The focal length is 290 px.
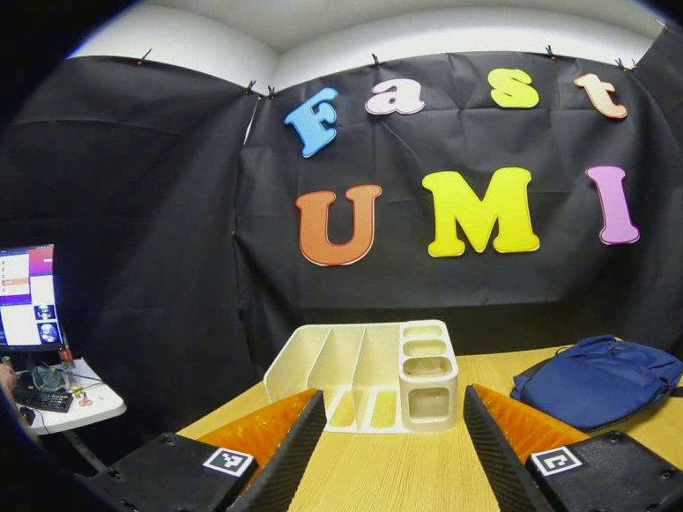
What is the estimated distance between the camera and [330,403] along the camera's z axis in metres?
0.521

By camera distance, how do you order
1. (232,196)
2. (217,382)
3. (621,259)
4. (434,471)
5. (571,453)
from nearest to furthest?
1. (571,453)
2. (434,471)
3. (621,259)
4. (217,382)
5. (232,196)

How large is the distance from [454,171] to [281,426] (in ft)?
2.791

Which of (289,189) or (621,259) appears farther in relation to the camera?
(289,189)

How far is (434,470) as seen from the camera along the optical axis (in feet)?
0.881

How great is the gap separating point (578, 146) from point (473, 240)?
51.4cm

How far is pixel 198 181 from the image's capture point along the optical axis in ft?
3.002

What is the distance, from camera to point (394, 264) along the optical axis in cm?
82.9

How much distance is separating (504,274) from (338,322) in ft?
1.781

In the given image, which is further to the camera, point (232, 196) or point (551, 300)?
point (232, 196)

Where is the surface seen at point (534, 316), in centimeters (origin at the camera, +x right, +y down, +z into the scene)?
(54.8, 19.4, 64.1)

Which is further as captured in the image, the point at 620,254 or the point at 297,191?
the point at 297,191

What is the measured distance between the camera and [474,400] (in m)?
0.111

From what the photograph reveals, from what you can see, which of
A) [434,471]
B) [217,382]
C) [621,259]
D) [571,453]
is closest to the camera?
[571,453]

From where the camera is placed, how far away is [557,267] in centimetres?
61.1

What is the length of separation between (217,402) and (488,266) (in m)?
1.073

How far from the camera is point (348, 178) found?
0.907m

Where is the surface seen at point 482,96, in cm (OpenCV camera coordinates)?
(43.7, -63.7, 71.4)

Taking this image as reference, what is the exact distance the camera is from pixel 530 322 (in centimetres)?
64.7

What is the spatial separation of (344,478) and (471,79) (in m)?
1.266

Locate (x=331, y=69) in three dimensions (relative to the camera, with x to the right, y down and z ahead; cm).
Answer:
(-10.2, -99.1, 103.0)

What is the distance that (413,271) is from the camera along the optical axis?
2.639 feet

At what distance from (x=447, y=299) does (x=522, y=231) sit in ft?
1.047
